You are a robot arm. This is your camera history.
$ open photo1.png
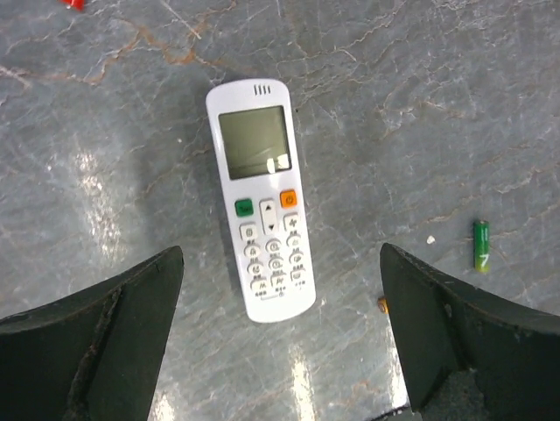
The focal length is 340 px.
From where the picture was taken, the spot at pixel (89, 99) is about 17.9 centimetres away.
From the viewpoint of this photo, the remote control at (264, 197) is 19.7 centimetres away.
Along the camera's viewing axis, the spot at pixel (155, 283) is 11.8 centimetres out.
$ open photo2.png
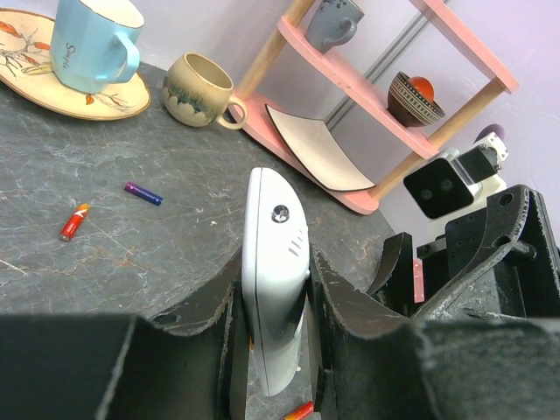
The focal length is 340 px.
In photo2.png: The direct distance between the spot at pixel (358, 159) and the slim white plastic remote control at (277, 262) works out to 88.0 centimetres.
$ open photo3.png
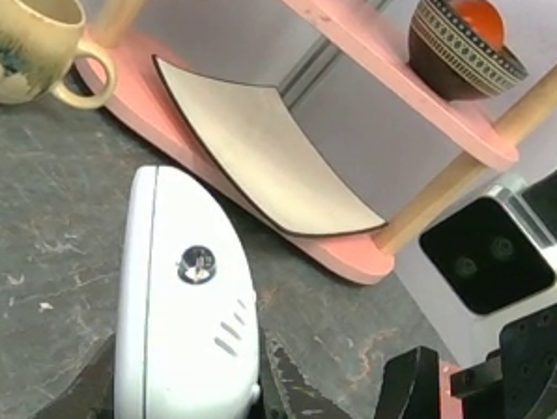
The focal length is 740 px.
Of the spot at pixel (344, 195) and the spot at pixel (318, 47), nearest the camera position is the spot at pixel (344, 195).
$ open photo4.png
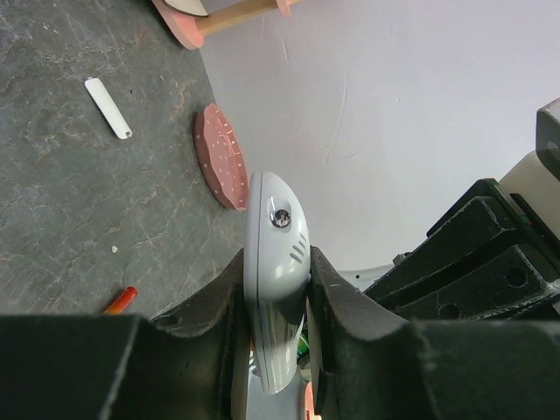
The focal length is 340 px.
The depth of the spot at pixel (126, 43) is 40.6 centimetres.
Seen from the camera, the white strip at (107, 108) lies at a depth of 33.2 centimetres.
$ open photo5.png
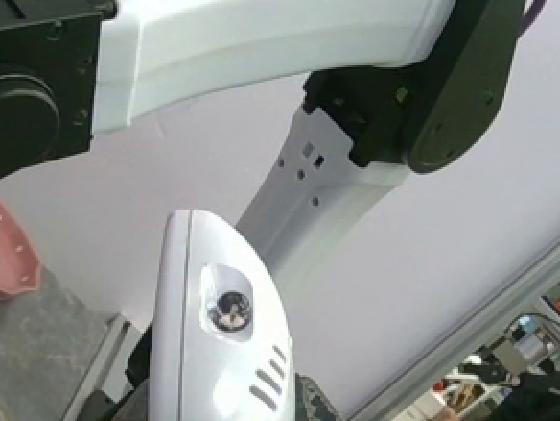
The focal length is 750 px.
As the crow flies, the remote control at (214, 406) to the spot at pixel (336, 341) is 79.2 centimetres.
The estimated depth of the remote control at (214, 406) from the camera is 9.7 centimetres.
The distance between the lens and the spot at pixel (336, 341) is 87.6 centimetres.
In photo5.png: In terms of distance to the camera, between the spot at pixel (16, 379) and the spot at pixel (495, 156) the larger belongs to the spot at pixel (495, 156).
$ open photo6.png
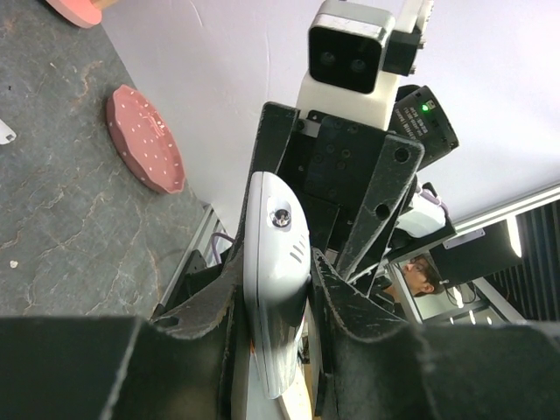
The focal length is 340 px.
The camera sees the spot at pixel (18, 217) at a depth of 30.2 centimetres.
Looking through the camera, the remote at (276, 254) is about 9.8 centimetres away.
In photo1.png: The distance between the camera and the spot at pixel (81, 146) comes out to 18.2 centimetres.
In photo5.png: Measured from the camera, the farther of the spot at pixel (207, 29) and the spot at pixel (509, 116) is the spot at pixel (509, 116).
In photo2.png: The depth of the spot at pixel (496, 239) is 17.6 centimetres.
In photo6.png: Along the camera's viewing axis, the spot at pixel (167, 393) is 4.7 centimetres out.
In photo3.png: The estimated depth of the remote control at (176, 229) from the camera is 10.4 centimetres.
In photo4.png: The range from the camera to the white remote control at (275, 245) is 10.2 centimetres.
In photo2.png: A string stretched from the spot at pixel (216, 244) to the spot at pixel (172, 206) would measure 7.1 centimetres.
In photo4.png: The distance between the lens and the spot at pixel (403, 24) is 67.3 centimetres.
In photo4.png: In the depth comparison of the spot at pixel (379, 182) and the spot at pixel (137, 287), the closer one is the spot at pixel (137, 287).
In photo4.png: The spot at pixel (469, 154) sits 73.9 centimetres from the camera.
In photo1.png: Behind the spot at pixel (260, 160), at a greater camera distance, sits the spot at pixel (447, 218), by 7.6 centimetres.
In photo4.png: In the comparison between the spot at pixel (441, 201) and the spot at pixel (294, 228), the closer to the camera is the spot at pixel (294, 228).
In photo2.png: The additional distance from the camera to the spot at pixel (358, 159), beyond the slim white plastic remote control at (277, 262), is 84.2 centimetres.
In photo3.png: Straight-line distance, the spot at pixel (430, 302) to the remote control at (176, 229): 77.7 centimetres.
